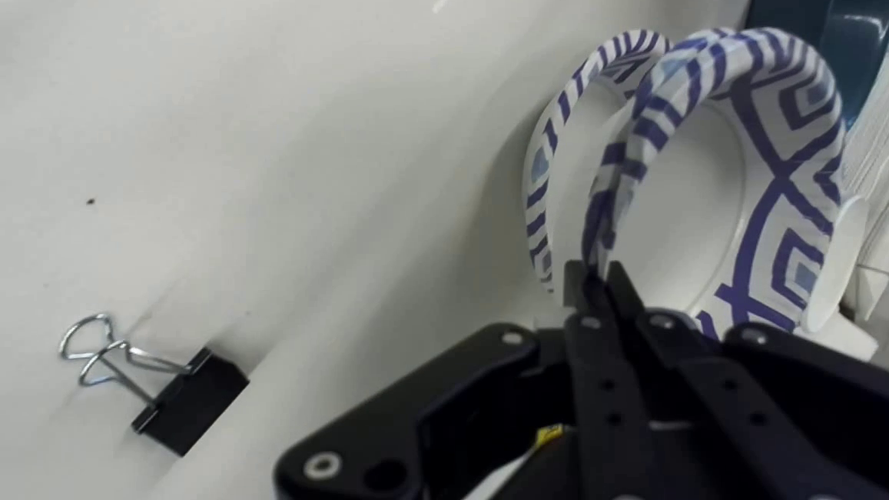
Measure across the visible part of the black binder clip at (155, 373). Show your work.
Physical size ≈ 5.5 cm
Opposite edges: (87, 316), (213, 422)
Size in pixels = √((213 − 87)² + (422 − 316)²) = 165 px
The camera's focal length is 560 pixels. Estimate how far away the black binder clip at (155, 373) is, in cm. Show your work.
Depth = focal length × physical size ÷ size in pixels = 560 × 5.5 ÷ 165 = 18.7 cm
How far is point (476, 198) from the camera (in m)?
0.283
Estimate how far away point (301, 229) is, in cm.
22.1
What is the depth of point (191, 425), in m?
0.199
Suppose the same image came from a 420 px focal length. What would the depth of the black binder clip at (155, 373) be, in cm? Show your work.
Depth = focal length × physical size ÷ size in pixels = 420 × 5.5 ÷ 165 = 14.0 cm
